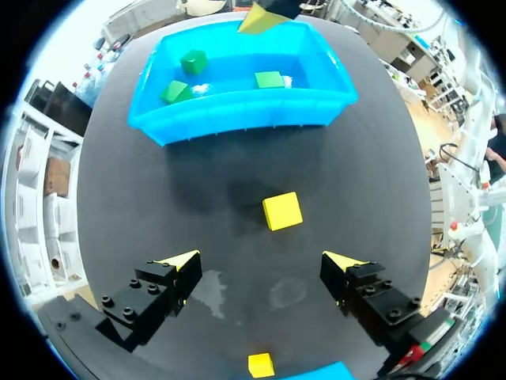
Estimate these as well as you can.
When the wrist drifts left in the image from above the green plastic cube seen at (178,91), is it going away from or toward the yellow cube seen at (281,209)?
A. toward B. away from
B. away from
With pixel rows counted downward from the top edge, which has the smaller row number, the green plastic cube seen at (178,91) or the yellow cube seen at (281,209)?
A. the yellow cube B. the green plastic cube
B. the green plastic cube
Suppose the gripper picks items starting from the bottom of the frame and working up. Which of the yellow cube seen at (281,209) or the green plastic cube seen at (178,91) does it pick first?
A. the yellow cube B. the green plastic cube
A. the yellow cube
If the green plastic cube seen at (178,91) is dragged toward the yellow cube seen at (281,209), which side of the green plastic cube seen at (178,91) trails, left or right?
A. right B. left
B. left
